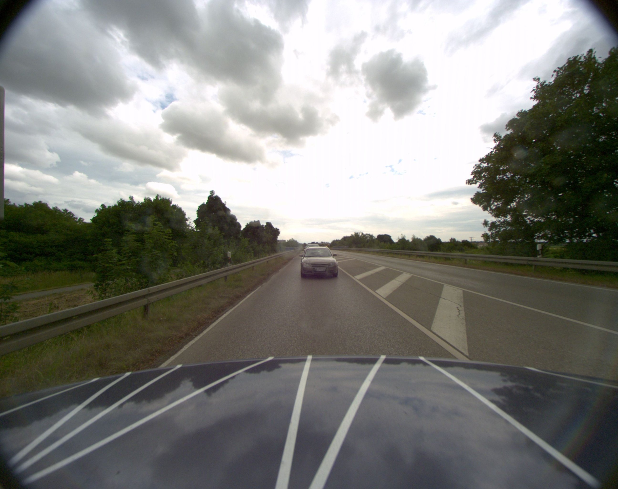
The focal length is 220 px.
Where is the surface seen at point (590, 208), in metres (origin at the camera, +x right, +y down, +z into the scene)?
(11.41, -1.56, 8.85)

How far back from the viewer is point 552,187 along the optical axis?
1002cm

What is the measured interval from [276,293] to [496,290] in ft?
23.6

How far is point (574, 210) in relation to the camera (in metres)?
9.56

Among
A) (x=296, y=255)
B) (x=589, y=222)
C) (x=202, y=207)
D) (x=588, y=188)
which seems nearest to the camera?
(x=588, y=188)

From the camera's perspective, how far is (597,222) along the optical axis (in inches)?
331

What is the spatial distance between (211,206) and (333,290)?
61.8 feet

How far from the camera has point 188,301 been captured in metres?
5.91

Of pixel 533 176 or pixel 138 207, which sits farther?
pixel 138 207

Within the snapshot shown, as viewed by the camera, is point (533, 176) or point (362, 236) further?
point (362, 236)

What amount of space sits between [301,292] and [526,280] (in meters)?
8.93

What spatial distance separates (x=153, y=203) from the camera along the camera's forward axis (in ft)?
85.9

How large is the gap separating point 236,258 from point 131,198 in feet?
63.9

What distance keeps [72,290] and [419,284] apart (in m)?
24.1

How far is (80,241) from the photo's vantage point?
3053 cm

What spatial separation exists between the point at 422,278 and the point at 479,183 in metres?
8.25

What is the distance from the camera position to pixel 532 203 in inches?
403

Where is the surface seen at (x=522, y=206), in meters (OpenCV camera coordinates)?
(11.02, -2.10, 11.24)

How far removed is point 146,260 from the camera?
663cm

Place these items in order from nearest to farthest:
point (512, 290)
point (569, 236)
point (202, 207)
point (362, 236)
point (512, 290) < point (569, 236) < point (202, 207) < point (362, 236)

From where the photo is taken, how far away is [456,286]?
7713 millimetres

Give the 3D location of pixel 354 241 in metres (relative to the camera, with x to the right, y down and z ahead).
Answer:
(11.65, -1.37, 56.77)

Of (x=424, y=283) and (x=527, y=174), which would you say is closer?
(x=424, y=283)
